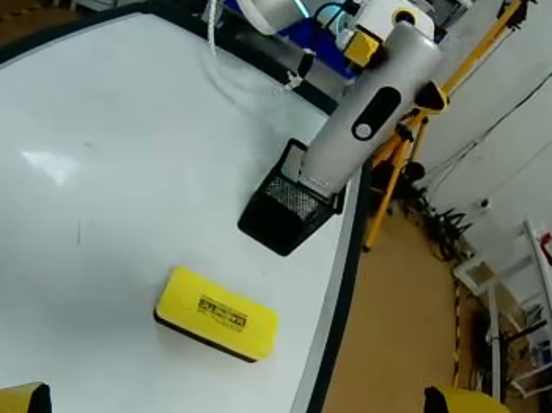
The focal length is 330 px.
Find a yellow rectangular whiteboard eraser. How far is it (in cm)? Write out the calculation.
Pixel: (217, 317)
Edge pixels: (164, 291), (272, 342)
Span in the image = √((272 − 164)² + (342 − 291)²) = 119 px
Real span ≈ 10.6 cm
Depth = focal length × real span ÷ span in the image = 330 × 10.6 ÷ 119 = 29.4 cm
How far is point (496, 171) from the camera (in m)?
1.965
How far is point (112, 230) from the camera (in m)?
0.311
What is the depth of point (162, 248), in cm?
32.5
